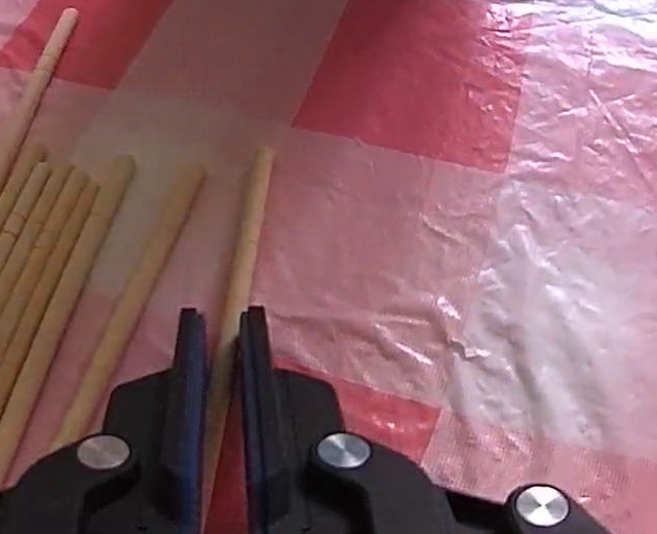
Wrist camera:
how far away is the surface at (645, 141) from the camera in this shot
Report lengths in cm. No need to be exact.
14
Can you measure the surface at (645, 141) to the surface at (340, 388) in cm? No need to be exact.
10
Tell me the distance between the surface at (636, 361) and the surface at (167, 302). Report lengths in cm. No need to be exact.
10
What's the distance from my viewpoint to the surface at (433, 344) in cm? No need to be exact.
13
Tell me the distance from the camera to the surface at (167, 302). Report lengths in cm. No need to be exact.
14
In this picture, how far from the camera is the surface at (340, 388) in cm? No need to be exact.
13
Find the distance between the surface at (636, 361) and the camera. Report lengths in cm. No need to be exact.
12
